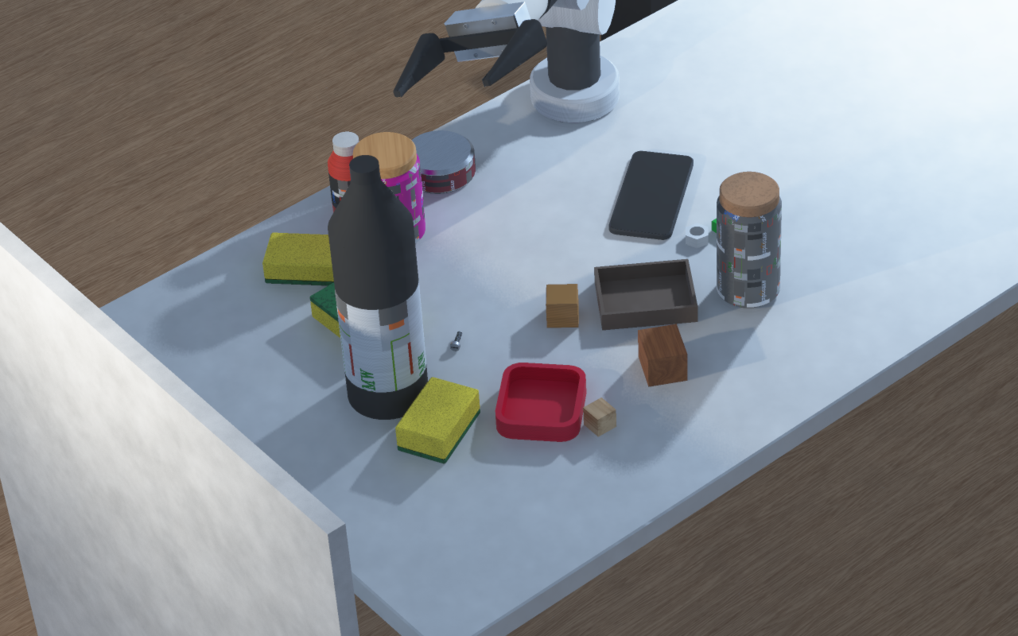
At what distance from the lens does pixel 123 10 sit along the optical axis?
4944 mm

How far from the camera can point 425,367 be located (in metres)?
2.90

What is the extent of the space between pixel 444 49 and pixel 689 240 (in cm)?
39.2

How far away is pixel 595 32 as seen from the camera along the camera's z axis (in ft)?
10.54

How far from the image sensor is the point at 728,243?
9.693 ft

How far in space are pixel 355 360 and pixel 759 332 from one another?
453 millimetres

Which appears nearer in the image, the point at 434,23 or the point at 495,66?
the point at 495,66

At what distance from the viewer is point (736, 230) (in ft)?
9.63

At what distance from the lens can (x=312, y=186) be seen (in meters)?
4.53

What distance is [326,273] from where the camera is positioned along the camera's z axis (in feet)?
10.04

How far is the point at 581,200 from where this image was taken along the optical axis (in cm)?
317.0

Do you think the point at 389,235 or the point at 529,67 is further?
the point at 529,67

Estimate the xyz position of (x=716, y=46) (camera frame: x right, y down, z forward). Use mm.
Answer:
(259, -338, 3389)

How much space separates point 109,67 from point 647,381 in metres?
2.14

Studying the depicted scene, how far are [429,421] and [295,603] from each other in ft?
1.16

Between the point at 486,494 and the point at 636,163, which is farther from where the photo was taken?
the point at 636,163

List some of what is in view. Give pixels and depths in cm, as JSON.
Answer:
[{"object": "cube", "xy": [600, 416], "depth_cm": 285.4}, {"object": "can", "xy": [444, 160], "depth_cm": 318.2}]

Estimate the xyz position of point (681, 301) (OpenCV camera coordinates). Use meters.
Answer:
(0.191, -0.018, 3.020)
